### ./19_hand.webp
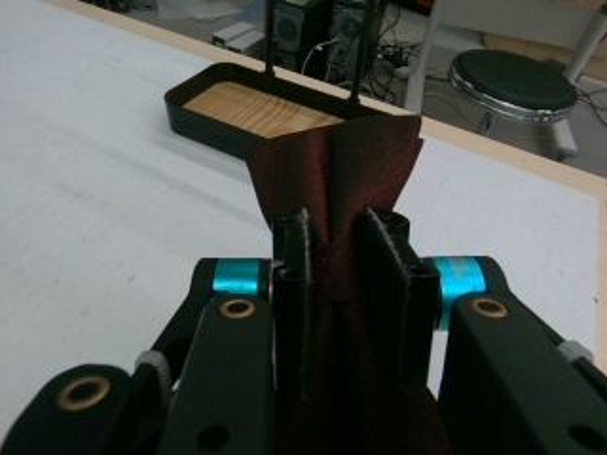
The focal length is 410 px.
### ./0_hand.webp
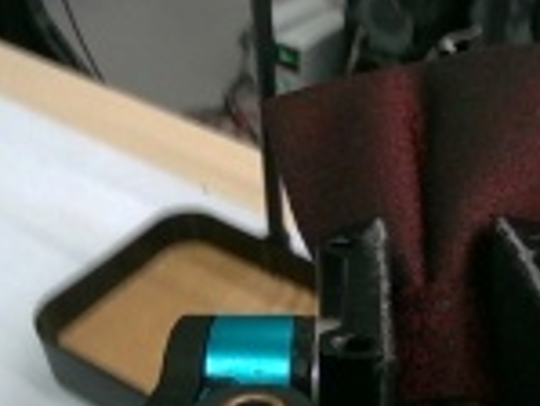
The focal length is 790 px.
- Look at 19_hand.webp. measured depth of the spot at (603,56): 2087 mm
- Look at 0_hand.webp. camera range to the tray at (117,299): 351 mm
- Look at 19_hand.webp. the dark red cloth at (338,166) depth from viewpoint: 125 mm
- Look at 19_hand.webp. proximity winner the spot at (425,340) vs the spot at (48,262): the spot at (425,340)
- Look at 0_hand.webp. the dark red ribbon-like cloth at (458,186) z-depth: 120 mm
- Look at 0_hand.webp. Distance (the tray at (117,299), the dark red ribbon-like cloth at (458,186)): 253 mm
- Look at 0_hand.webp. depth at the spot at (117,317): 343 mm
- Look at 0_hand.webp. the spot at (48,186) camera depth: 448 mm
